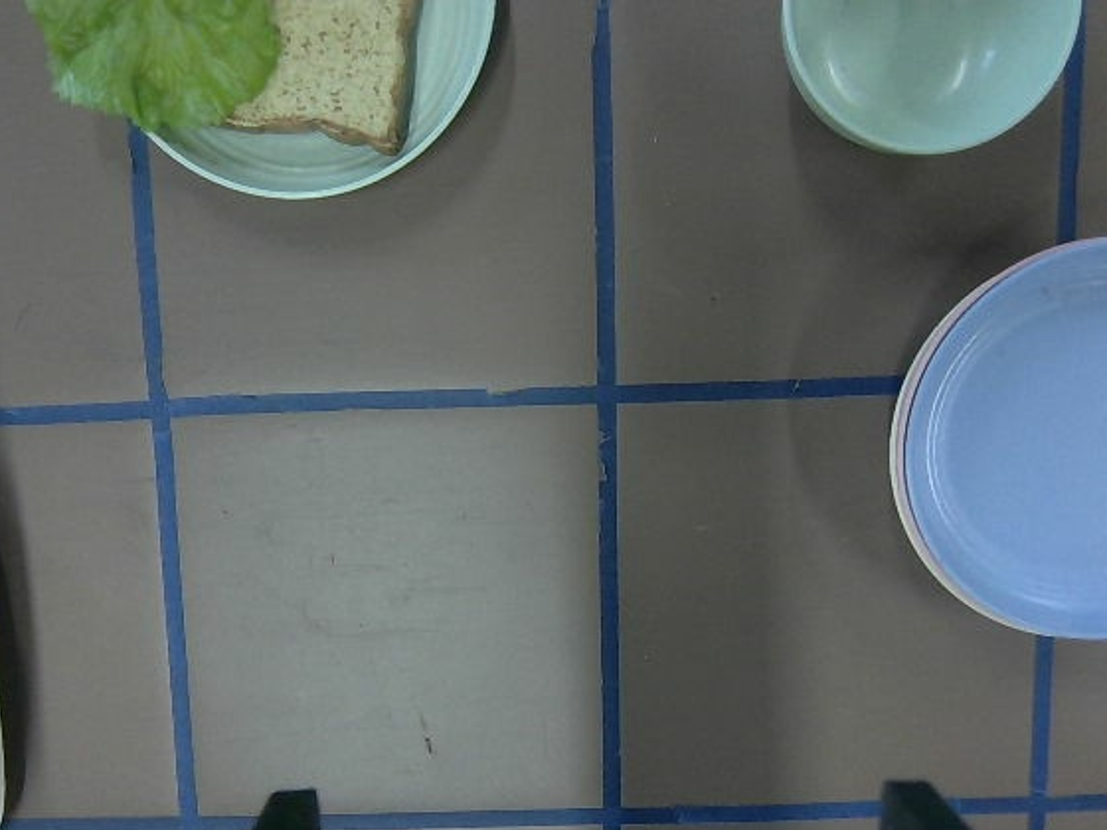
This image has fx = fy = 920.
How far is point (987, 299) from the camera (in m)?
0.45
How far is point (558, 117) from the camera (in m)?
0.47
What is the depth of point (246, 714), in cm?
51.8
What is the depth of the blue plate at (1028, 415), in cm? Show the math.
Physical span ~ 18.5 cm
Edge pixels: (1026, 267), (1026, 629)
Apparent span = 629 - 267 = 362 px
Distance from the camera = focal length * physical span / apparent span = 920 * 18.5 / 362 = 47.0 cm
